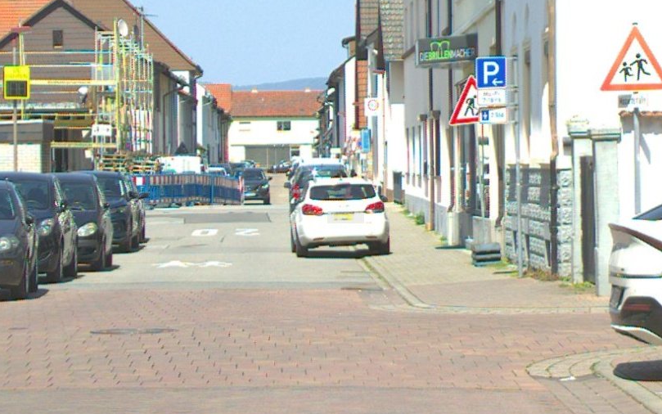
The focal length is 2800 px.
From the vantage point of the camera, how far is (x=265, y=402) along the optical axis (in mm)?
18525

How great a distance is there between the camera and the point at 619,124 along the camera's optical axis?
33991mm

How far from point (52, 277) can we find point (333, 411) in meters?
17.3

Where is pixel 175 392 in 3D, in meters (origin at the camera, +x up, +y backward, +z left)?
(-1.26, -19.26, 1.07)

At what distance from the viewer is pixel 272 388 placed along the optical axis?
64.0ft

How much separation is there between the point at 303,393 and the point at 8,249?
15.5m

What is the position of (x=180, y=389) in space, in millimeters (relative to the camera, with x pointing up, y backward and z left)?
(-1253, -19465, 1043)

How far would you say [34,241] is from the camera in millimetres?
34399

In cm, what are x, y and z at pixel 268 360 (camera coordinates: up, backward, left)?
(-121, -2224, 50)

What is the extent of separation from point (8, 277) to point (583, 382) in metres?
14.6

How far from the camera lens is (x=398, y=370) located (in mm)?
21467

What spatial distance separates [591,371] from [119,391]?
4.27 m

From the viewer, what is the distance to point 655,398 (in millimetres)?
19033

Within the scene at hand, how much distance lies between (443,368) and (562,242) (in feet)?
55.5

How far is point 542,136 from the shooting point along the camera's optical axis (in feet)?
137

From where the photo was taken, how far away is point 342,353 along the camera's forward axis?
2298 centimetres

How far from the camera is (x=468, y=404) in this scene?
18.4 m

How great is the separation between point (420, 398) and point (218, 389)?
151cm
